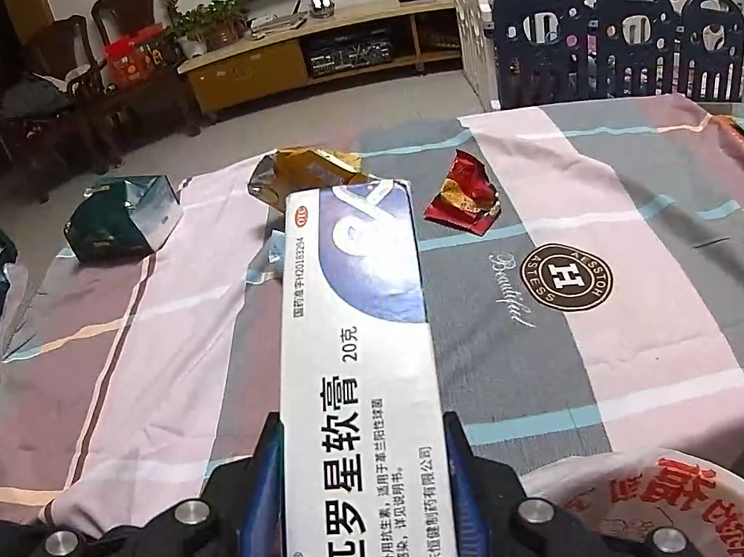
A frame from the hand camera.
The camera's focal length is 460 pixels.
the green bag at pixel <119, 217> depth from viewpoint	0.507 m
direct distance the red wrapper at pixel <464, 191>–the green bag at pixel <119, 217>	0.415 m
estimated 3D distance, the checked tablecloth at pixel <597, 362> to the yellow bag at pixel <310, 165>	0.309 m
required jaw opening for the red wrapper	0.065 m
